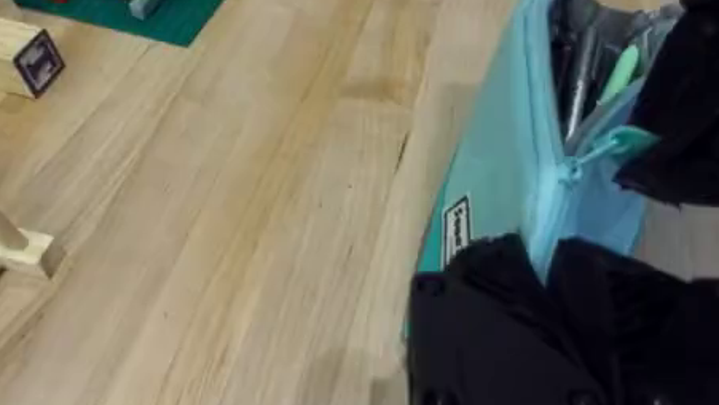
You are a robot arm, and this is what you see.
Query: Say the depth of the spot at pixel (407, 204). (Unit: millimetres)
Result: Roughly 305 millimetres from the viewpoint.
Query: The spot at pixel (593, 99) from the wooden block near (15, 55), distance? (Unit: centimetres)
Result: My estimate is 30.7 centimetres.
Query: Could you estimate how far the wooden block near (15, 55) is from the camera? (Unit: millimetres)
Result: I'd estimate 325 millimetres.
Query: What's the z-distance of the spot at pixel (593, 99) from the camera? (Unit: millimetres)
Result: Looks like 292 millimetres.
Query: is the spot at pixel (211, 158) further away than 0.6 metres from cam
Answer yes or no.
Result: No.
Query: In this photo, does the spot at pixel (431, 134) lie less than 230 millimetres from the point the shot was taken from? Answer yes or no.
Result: No.
